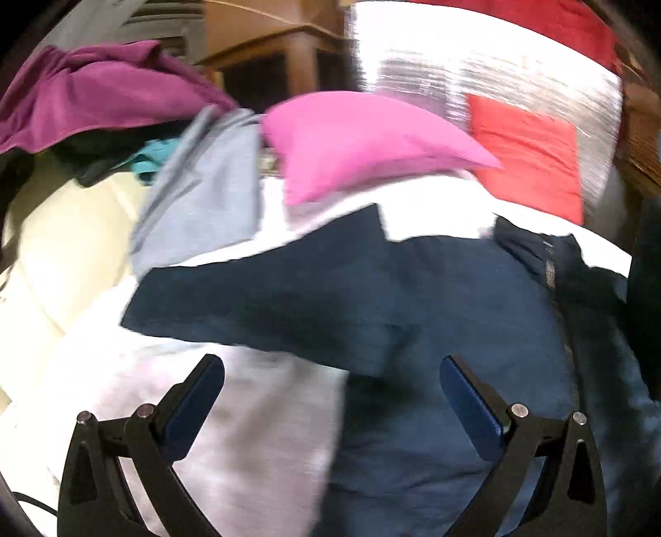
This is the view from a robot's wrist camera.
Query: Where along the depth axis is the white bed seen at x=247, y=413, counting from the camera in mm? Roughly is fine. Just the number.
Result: 198
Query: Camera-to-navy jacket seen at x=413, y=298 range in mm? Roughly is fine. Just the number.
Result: 260
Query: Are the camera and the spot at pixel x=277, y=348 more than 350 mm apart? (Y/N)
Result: N
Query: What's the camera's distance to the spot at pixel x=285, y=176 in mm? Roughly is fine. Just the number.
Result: 346
